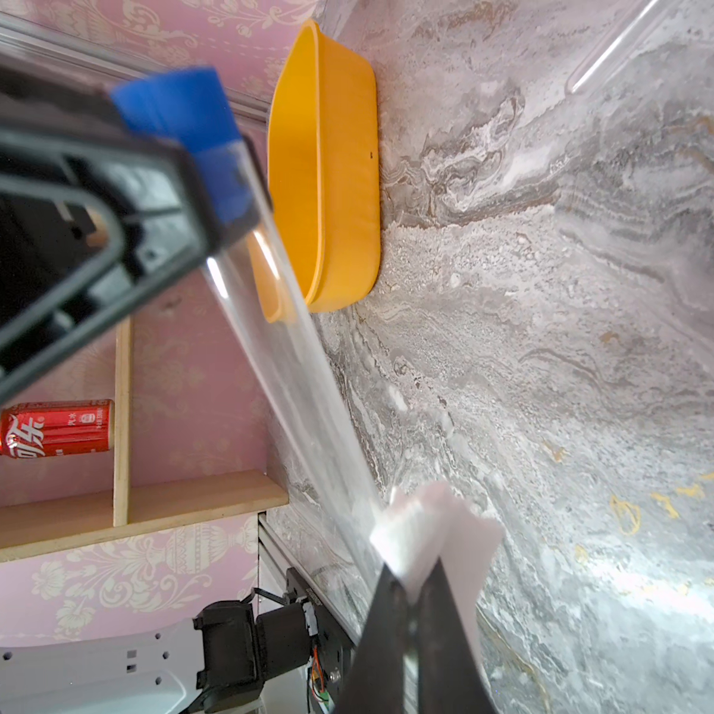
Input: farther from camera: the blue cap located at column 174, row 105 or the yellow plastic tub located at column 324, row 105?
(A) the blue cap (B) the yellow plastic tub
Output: B
